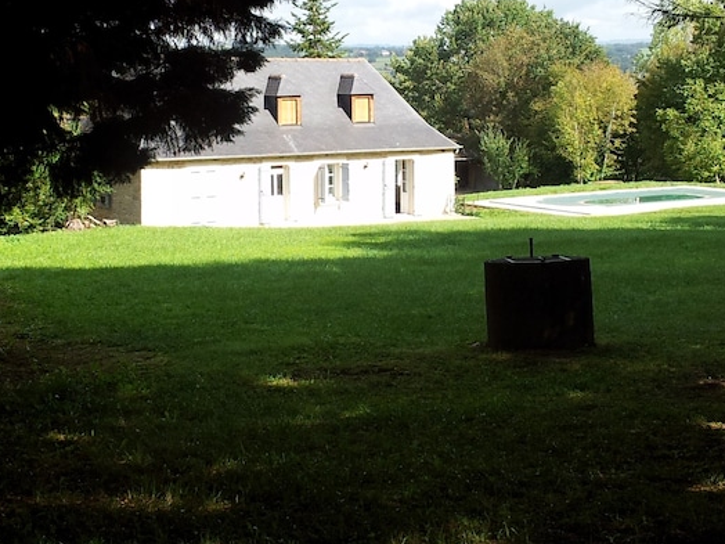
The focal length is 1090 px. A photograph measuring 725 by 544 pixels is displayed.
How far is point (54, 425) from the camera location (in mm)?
7548

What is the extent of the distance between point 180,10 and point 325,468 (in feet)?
9.00

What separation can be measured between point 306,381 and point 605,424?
2522 millimetres

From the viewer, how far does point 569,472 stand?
6.34 metres

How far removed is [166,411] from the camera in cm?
789

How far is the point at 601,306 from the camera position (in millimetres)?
12876

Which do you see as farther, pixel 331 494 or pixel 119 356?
pixel 119 356

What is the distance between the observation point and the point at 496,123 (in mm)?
69727

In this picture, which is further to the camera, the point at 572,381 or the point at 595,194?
the point at 595,194

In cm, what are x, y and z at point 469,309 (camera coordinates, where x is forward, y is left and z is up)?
(1273, -122, -42)

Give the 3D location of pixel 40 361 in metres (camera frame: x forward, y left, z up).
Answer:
(9.90, 2.90, -0.80)

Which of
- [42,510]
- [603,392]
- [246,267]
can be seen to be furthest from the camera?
[246,267]

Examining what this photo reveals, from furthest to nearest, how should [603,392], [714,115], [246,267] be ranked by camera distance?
[714,115], [246,267], [603,392]

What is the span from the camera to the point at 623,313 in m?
12.3

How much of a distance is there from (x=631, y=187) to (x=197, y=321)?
98.7ft

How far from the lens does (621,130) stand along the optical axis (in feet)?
194

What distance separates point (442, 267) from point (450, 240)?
492 cm

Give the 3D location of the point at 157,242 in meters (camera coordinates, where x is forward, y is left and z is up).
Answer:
(21.78, 4.11, 0.58)

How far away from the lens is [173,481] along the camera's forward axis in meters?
6.22

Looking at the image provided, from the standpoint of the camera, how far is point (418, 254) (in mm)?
19144

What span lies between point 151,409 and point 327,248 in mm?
12739

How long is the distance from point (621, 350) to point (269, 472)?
4.70 metres

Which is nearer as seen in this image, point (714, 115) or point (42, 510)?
point (42, 510)
